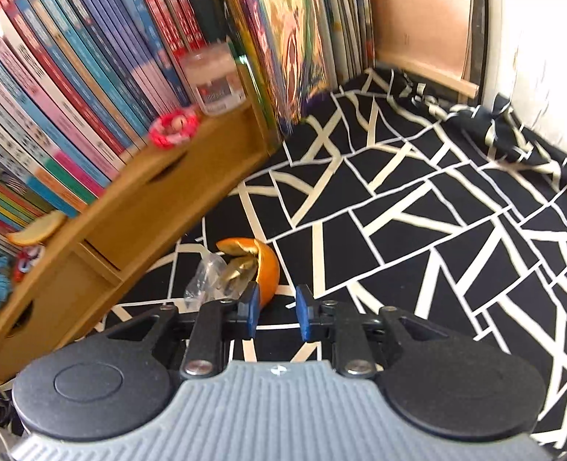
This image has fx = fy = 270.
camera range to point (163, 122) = 244 millimeters.
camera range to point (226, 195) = 300 millimeters.
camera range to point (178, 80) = 255 millimeters.
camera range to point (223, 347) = 68 millimeters.
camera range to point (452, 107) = 280 millimeters.
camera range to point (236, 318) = 89 millimeters.
